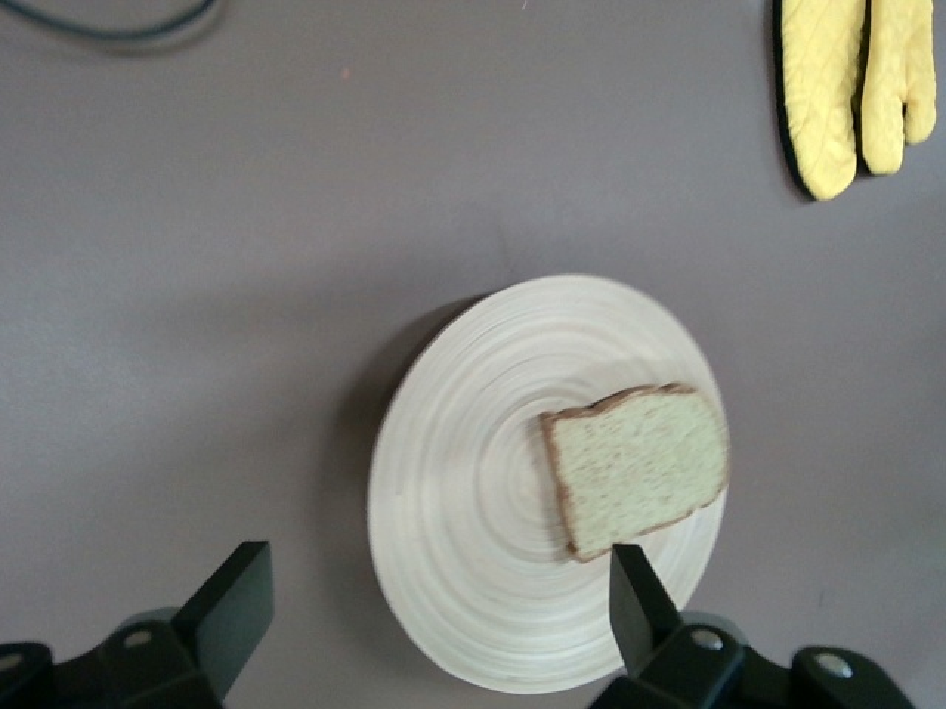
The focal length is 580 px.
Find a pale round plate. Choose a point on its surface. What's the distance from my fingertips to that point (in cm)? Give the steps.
Where the fingertips would meet: pixel (441, 577), depth ≈ 16.4 cm
Pale round plate: pixel (484, 587), depth ≈ 41.0 cm
Forward = object depth - fingertip depth = 41.0 - 16.4 = 24.6 cm
Right of the fingertips ≈ 1.5 cm
Down from the fingertips ≈ 10.0 cm
Distance = √(forward² + right² + down²) = √(24.6² + 1.5² + 10.0²) = 26.6 cm
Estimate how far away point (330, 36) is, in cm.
36.7
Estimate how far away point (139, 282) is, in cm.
32.6
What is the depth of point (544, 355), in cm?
42.1
